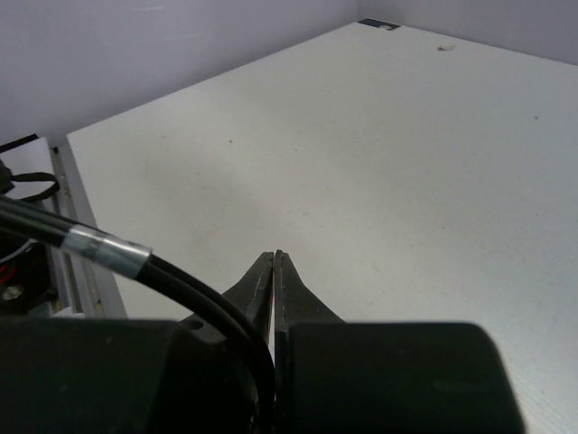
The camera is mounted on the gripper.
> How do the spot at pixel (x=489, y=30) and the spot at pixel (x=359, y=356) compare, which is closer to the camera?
The spot at pixel (x=359, y=356).
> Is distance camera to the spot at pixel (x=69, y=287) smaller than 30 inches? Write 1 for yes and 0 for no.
1
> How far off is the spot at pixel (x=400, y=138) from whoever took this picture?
Roughly 18.2 inches.
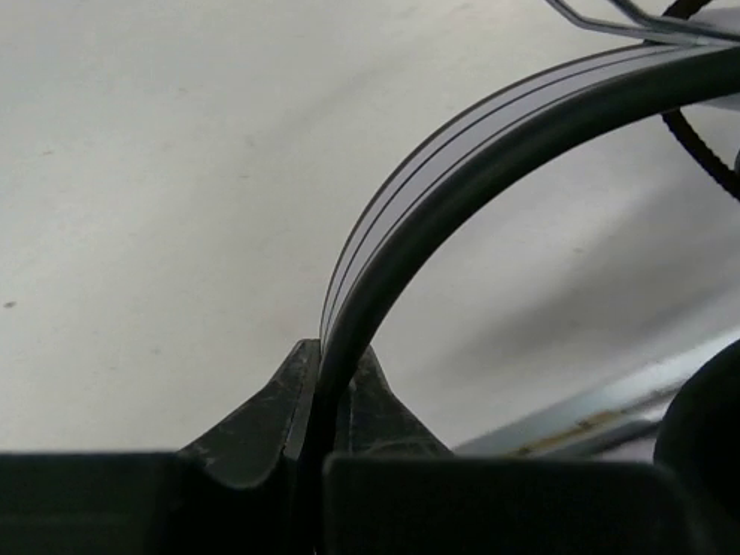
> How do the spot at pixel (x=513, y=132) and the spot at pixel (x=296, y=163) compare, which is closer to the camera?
The spot at pixel (x=513, y=132).
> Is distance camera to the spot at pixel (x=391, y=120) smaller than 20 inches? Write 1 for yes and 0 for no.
1
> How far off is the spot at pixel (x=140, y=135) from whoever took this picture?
Roughly 12.7 inches.
